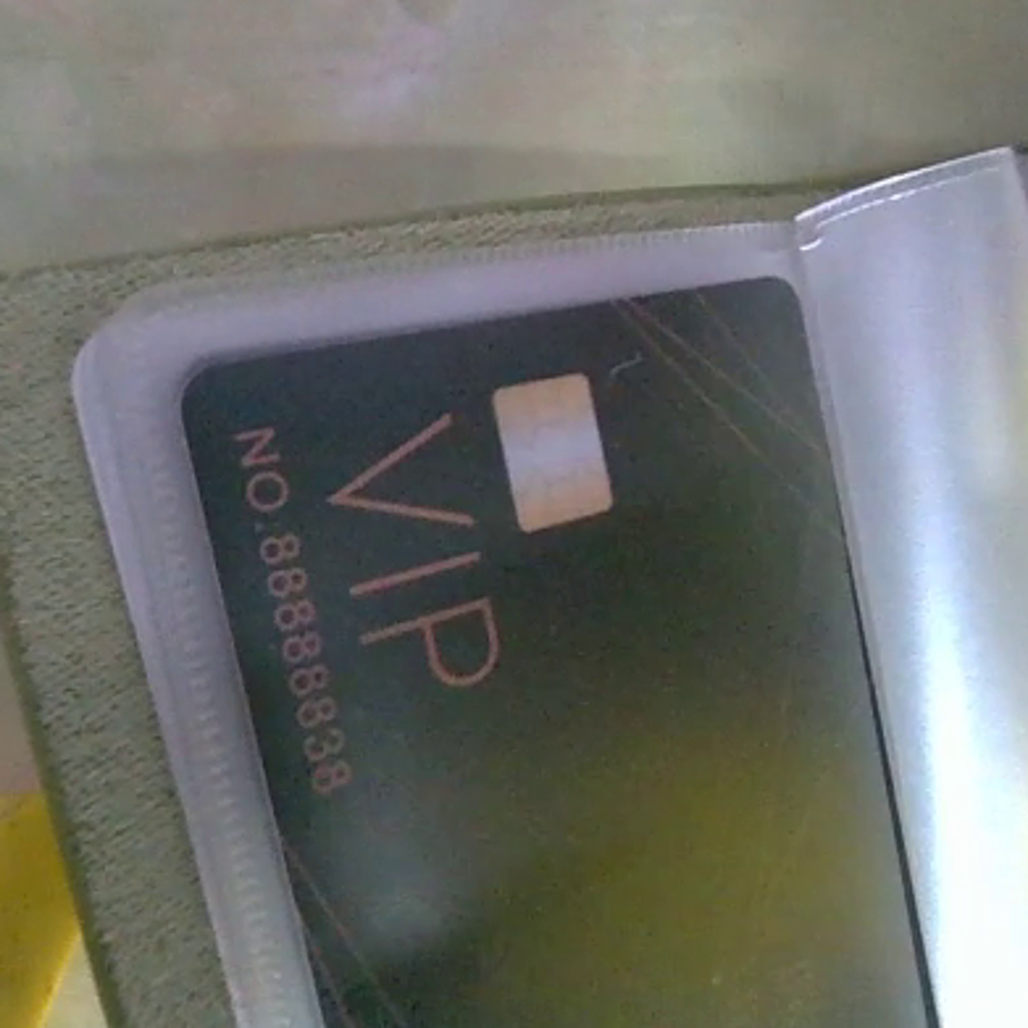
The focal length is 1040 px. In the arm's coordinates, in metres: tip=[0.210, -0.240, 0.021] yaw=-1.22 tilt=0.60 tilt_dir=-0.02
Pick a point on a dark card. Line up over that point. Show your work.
Dark card: pixel (529, 553)
Going straight down, the gripper lands at: (579, 784)
Error right in the image ≈ -0.008 m
Error up in the image ≈ 0.021 m
Image right, in the arm's axes = (cos(yaw), sin(yaw)) = (cos(-1.22), sin(-1.22)) = (0.344, -0.939)
Image up, in the arm's axes = (-sin(yaw), cos(yaw)) = (0.939, 0.344)
Move = error right × image right + error up × image up = -0.008 × (0.344, -0.939) + 0.021 × (0.939, 0.344) = (0.017, 0.015) m
Target = tip + move = (0.210, -0.240) + (0.017, 0.015) = (0.227, -0.225) m
Distance to move = √(0.017² + 0.015²) = 0.023 m
Already lined up (within 0.02 m)? 0.023 ≥ 0.02, so no
